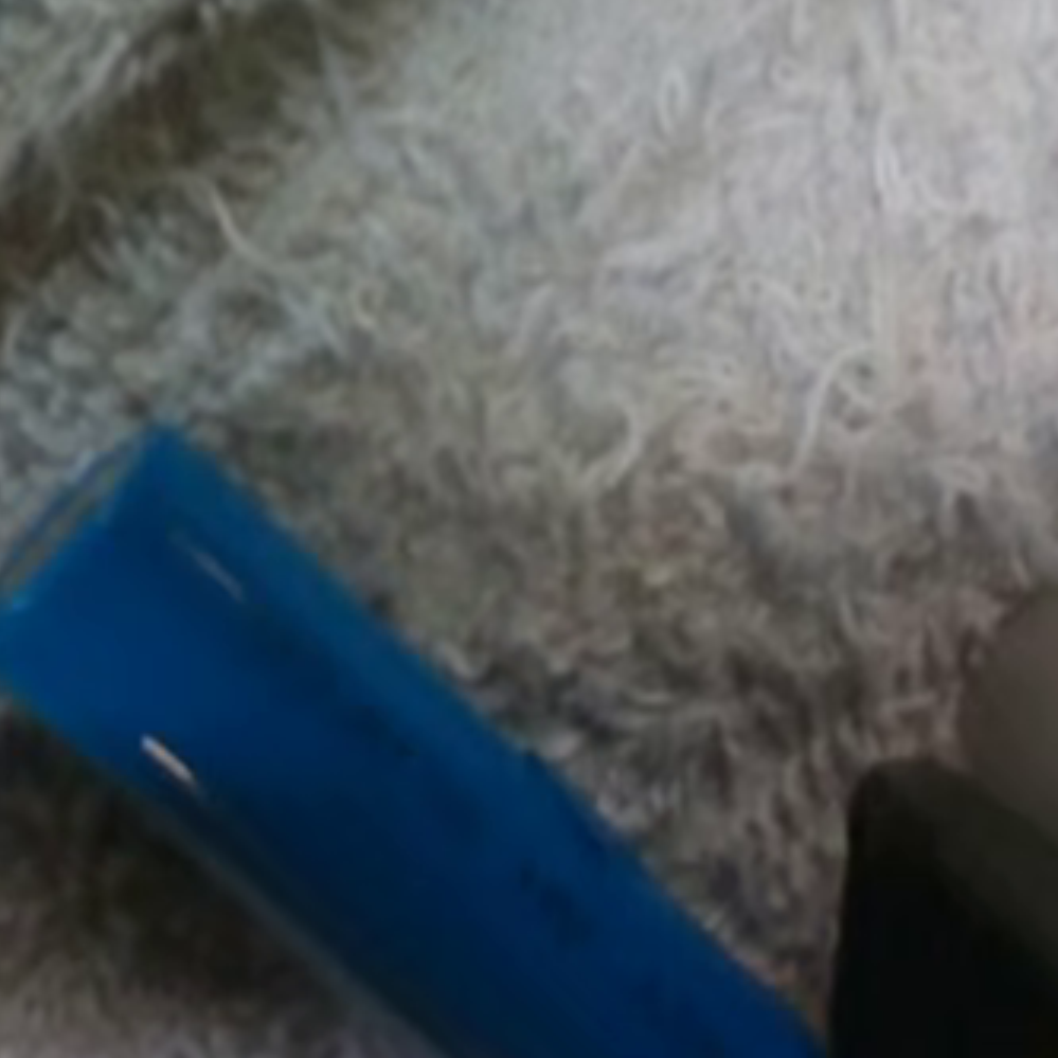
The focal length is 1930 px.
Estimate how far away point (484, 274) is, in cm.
11.4
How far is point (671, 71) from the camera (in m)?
0.113
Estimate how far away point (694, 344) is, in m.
0.116
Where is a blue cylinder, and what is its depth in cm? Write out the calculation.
Pixel: (157, 617)
Opposite edges: (293, 935), (486, 724)
Size in the image = sqrt((486 - 293)^2 + (935 - 724)^2) = 286 px
Physical size: about 1.6 cm
Distance from the camera = focal length * physical size / size in the image = 1930 * 1.6 / 286 = 10.8 cm
